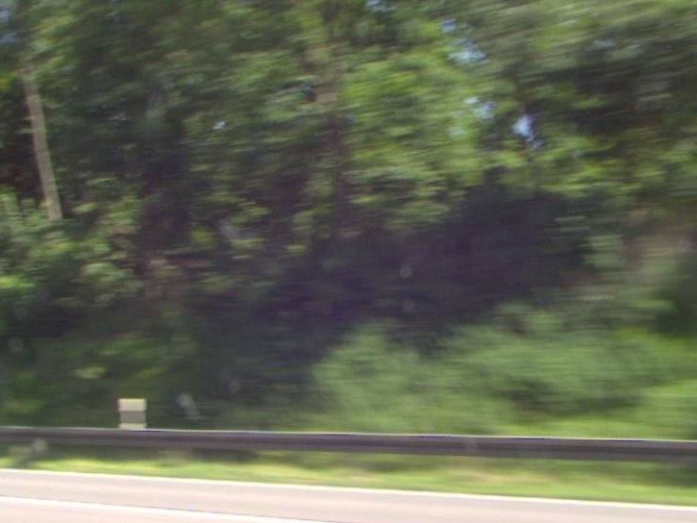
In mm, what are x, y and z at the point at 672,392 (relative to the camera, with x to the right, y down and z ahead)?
(6030, 2360, 17527)

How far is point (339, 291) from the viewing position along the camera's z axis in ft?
77.1

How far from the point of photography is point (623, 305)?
20381 mm

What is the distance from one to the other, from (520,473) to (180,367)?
10.5 metres

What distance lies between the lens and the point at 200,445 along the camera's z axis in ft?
55.6

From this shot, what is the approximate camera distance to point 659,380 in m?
17.6

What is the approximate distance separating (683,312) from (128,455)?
40.1 ft

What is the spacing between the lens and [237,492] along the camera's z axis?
45.0 feet

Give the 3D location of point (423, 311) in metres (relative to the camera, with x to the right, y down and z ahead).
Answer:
(1.72, 1.12, 21.69)

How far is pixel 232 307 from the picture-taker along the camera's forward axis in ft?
84.4

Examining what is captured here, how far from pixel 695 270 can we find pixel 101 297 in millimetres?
18739

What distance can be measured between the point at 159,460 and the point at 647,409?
401 inches

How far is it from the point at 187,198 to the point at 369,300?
773 centimetres

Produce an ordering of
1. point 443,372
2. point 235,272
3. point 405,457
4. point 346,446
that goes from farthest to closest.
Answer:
point 235,272 → point 443,372 → point 405,457 → point 346,446

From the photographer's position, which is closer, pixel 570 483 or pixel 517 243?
pixel 570 483

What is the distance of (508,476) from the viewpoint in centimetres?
1664

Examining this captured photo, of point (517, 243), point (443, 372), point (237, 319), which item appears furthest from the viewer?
point (237, 319)

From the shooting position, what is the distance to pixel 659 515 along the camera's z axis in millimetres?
11170

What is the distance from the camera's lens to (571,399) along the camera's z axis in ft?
59.4

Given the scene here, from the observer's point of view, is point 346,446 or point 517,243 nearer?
point 346,446

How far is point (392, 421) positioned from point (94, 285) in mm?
15202

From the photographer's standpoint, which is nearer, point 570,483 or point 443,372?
point 570,483

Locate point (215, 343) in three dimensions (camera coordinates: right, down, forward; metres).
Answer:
(-3.42, 2.04, 24.23)
